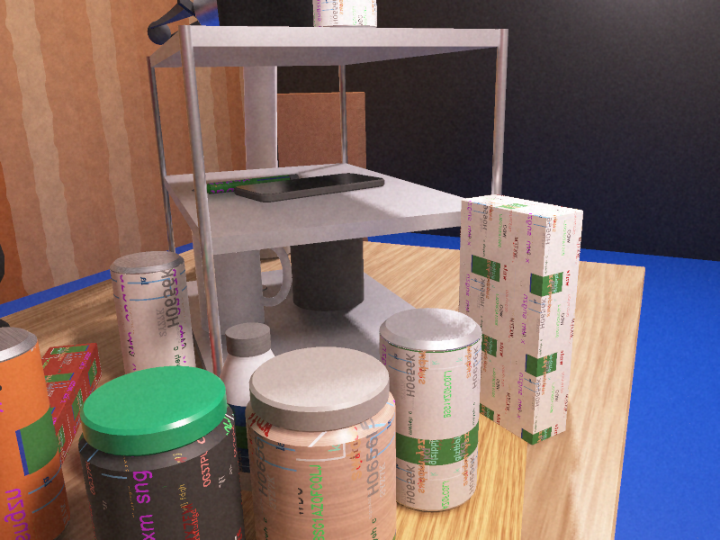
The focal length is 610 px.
Q: distance between pixel (x=229, y=401) and the phone at (x=307, y=187)?
about 28.3 cm
What depth would a depth sensor at the camera report for pixel (x=349, y=420)?
about 32.1 cm
What's the length of the vector from the box at (x=521, y=308) to the jar at (x=322, y=446)?
about 21.0 cm
Give me the direct distance from pixel (x=349, y=420) to pixel (x=153, y=337).
about 30.2 cm
